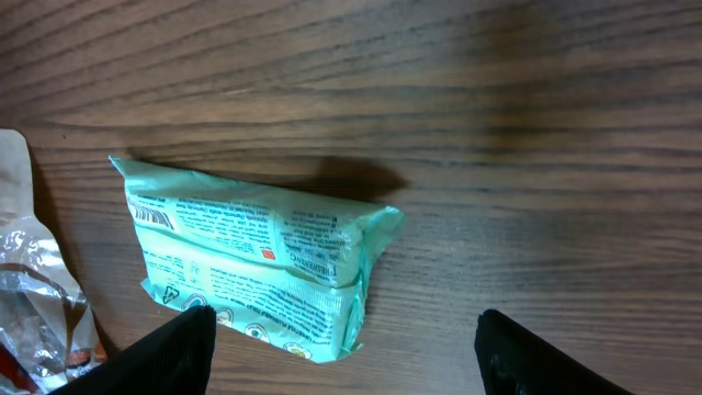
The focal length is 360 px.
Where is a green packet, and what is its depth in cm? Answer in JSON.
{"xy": [261, 251], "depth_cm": 14.1}
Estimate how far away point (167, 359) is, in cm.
7.1
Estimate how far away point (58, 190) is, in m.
0.19
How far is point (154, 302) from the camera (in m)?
0.22
